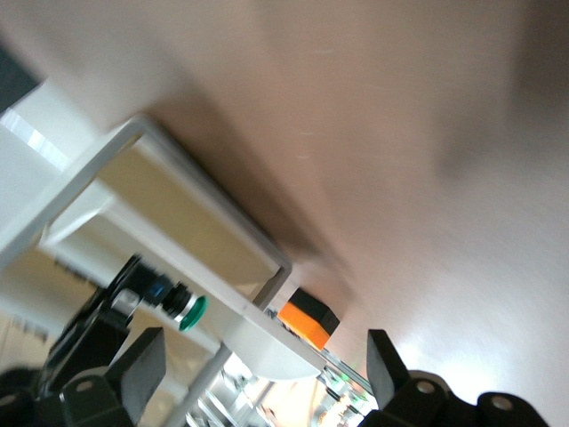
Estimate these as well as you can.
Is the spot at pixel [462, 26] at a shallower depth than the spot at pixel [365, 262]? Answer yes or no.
yes

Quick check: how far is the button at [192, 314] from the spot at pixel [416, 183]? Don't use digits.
two hundred fifty-four millimetres

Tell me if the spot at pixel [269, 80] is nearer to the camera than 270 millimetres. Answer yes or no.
yes

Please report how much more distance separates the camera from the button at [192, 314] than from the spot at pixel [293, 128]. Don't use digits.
one hundred thirty-eight millimetres

